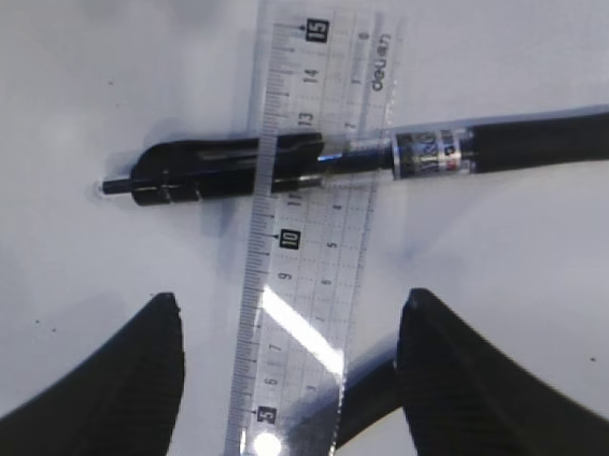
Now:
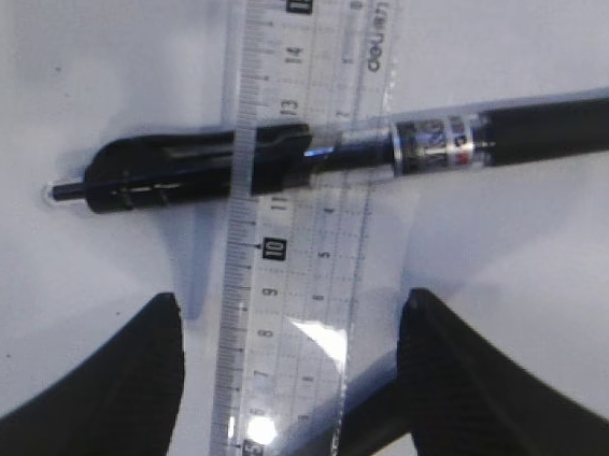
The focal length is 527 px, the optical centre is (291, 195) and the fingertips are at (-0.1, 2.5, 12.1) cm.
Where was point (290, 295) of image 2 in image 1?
[302, 279]
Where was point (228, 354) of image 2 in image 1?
[247, 329]
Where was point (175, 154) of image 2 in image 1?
[208, 156]
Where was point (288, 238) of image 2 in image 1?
[302, 230]
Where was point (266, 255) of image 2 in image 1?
[282, 244]
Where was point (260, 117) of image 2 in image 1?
[281, 127]
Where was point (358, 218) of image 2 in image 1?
[362, 215]
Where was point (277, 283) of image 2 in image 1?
[291, 268]
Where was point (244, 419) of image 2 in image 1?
[260, 388]
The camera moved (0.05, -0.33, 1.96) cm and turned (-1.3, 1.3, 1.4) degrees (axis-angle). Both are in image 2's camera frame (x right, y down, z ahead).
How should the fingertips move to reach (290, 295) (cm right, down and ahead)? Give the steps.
Match in image 1: (302, 279)
Lens distortion: small
With the camera's turn undone = (302, 279) rotated by (1.3, -1.3, -1.4) degrees = (292, 267)
Shift in y = 267 - 295 = -28 px
Pixels from centre = 267 - 195 = 72 px
Depth = (focal length × move down - pixels from centre × move ahead) / shift = (527 × (-0.33) - 72 × 1.96) / (-28) = (-173.91 - 141.12) / (-28) = -315.03 / (-28) = 11.3 cm
Right of the camera = (x - centre x) × depth / focal length = (290 - 291) × 11.3 / 527 = 0.0 cm
Down from the camera = (y - centre y) × depth / focal length = (295 - 195) × 11.3 / 527 = 2.1 cm
Offset = (right, down, depth) - fingertips = (0.0, 2.1, 11.3) - (-0.1, 2.5, 12.1) = (0.1, -0.4, -0.8) cm
Between the fingers? yes
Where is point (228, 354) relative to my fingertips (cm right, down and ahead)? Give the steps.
Match in image 1: (247, 329)
Lens distortion: small
With the camera's turn undone = (247, 329) rotated by (1.3, -1.3, -1.4) degrees = (238, 318)
Shift in y = 318 - 354 = -36 px
Pixels from centre = 318 - 195 = 123 px
Depth = (focal length × move down - pixels from centre × move ahead) / shift = (527 × (-0.33) - 123 × 1.96) / (-36) = (-173.91 - 241.08) / (-36) = -414.99 / (-36) = 11.5 cm
Right of the camera = (x - centre x) × depth / focal length = (228 - 291) × 11.5 / 527 = -1.4 cm
Down from the camera = (y - centre y) × depth / focal length = (354 - 195) × 11.5 / 527 = 3.5 cm
Offset = (right, down, depth) - fingertips = (-1.4, 3.5, 11.5) - (-0.1, 2.5, 12.1) = (-1.3, 1.0, -0.6) cm
Between the fingers? yes
